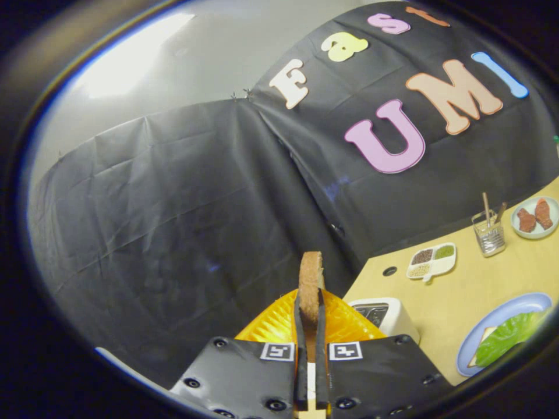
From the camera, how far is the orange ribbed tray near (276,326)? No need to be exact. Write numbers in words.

Eighty-six millimetres.

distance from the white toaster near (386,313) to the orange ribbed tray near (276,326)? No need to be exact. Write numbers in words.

Two hundred seven millimetres.

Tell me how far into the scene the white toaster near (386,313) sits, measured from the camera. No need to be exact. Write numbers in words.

One hundred ninety-six millimetres.

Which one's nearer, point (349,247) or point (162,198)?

Point (162,198).

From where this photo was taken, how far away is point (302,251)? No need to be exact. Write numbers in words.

Eight hundred forty millimetres.

